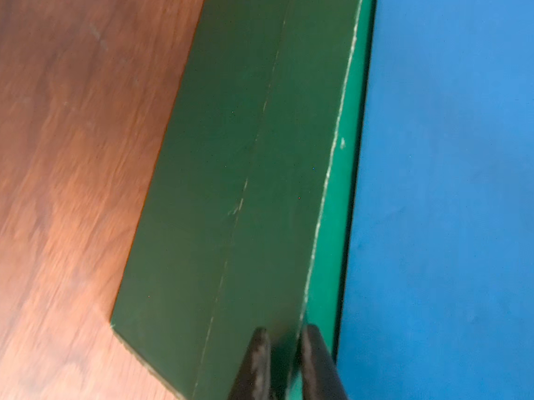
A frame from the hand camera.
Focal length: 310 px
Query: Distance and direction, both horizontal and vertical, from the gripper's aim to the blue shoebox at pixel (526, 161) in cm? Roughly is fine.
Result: 7 centimetres to the right; 5 centimetres up.
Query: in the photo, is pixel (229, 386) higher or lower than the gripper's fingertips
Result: Lower.
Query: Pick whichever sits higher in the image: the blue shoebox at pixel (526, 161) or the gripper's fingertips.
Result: The blue shoebox at pixel (526, 161).
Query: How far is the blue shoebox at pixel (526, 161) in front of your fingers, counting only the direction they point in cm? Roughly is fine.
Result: 2 centimetres.
